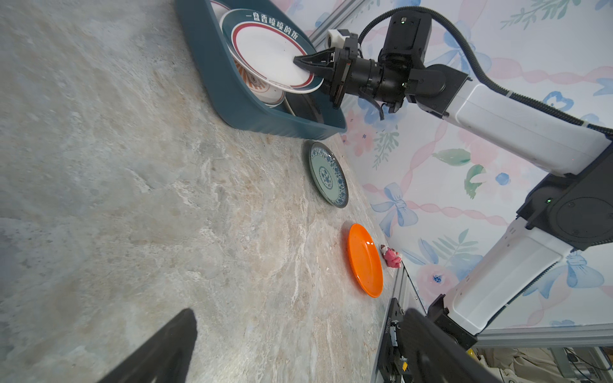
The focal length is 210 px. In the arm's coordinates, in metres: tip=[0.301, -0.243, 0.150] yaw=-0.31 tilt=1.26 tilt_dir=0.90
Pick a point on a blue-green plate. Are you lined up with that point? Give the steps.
Blue-green plate: pixel (326, 172)
Going straight down, the gripper lands at: (171, 336)
Gap right in the picture: about 0.238 m
Gap up in the picture: about 0.321 m
Picture right, in the arm's axes = (cos(yaw), sin(yaw)) = (cos(-0.31), sin(-0.31)) = (0.952, -0.305)
Picture up, in the arm's axes = (-sin(yaw), cos(yaw)) = (0.305, 0.952)
Move = gap right * picture right + gap up * picture up = 0.238 * (0.952, -0.305) + 0.321 * (0.305, 0.952) = (0.324, 0.233) m
Goal = tip + move = (0.301, -0.243) + (0.324, 0.233) = (0.625, -0.010) m
Distance to move = sqrt(0.324^2 + 0.233^2) = 0.399 m
Lined up (within 0.02 m)? 0.399 >= 0.02, so no
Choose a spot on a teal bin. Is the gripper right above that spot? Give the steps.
Teal bin: pixel (237, 105)
Going straight down, the gripper lands at: (171, 336)
Gap right in the picture: about -0.019 m, ignoring height (the point only appears right of the landing spot because of the viewpoint)
Gap up in the picture: about 0.224 m
Picture right, in the arm's axes = (cos(yaw), sin(yaw)) = (cos(-0.31), sin(-0.31)) = (0.952, -0.305)
Picture up, in the arm's axes = (-sin(yaw), cos(yaw)) = (0.305, 0.952)
Move = gap right * picture right + gap up * picture up = -0.019 * (0.952, -0.305) + 0.224 * (0.305, 0.952) = (0.050, 0.219) m
Goal = tip + move = (0.301, -0.243) + (0.050, 0.219) = (0.351, -0.024) m
Distance to move = sqrt(0.050^2 + 0.219^2) = 0.225 m
Lined up (within 0.02 m)? 0.225 >= 0.02, so no
